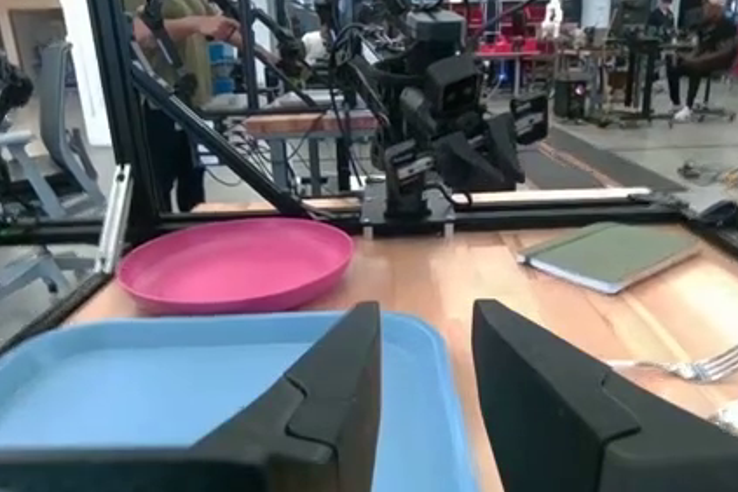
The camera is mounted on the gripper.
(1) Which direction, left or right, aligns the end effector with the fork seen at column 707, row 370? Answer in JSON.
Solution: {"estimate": "right"}
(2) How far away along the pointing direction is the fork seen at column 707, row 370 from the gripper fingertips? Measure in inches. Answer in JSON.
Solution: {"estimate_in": 10.2}
